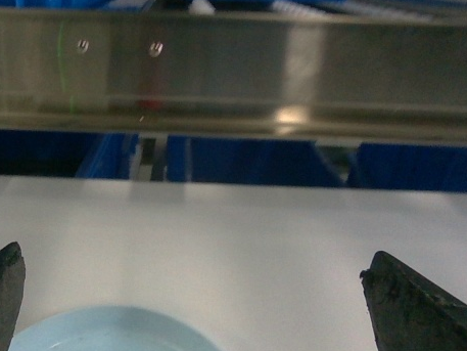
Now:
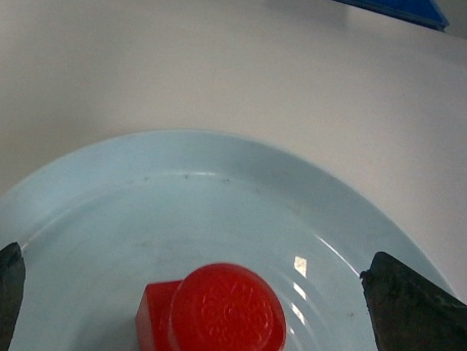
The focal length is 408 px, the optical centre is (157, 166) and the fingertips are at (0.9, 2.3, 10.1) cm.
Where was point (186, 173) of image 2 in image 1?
[81, 336]
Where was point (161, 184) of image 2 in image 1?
[67, 347]
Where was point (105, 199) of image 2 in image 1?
out of view
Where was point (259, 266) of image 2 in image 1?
out of view
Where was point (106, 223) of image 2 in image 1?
out of view
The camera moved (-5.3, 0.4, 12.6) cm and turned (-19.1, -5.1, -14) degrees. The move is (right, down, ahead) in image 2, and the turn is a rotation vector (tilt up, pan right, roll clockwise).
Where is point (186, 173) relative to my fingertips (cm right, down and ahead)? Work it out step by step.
Match in image 1: (81, 336)
Lens distortion: small
With the camera's turn undone = (81, 336) rotated by (19.1, 5.1, 14) degrees = (102, 174)
Parallax in x = 102 - 186 = -84 px
Pixels from centre = 102 - 157 = -55 px
Depth = (focal length · move right - pixels from centre · move ahead) / parallax = (408 · (-5.3) - (-55) · 12.6) / (-84) = (-2162.4 - (-693)) / (-84) = -1469.4 / (-84) = 17.5 cm
Right of the camera = (x - centre x) · depth / focal length = (186 - 157) · 17.5 / 408 = 1.2 cm
Down from the camera = (y - centre y) · depth / focal length = (173 - 166) · 17.5 / 408 = 0.3 cm
Offset = (right, down, depth) - fingertips = (1.2, 0.3, 17.5) - (0.9, 2.3, 10.1) = (0.3, -2.0, 7.4) cm
Is that point where the fingertips would close? no
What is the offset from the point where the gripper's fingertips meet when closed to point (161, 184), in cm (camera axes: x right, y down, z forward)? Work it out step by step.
Match in image 1: (67, 347)
Lens distortion: small
With the camera's turn undone = (67, 347) rotated by (19.1, 5.1, 14) degrees = (88, 180)
Parallax in x = 88 - 161 = -73 px
Pixels from centre = 88 - 157 = -69 px
Depth = (focal length · move right - pixels from centre · move ahead) / parallax = (408 · (-5.3) - (-69) · 12.6) / (-73) = (-2162.4 - (-869.4)) / (-73) = -1293 / (-73) = 17.7 cm
Right of the camera = (x - centre x) · depth / focal length = (161 - 157) · 17.7 / 408 = 0.2 cm
Down from the camera = (y - centre y) · depth / focal length = (184 - 166) · 17.7 / 408 = 0.8 cm
Offset = (right, down, depth) - fingertips = (0.2, 0.8, 17.7) - (0.9, 2.3, 10.1) = (-0.7, -1.5, 7.6) cm
Is that point where the fingertips would close? no
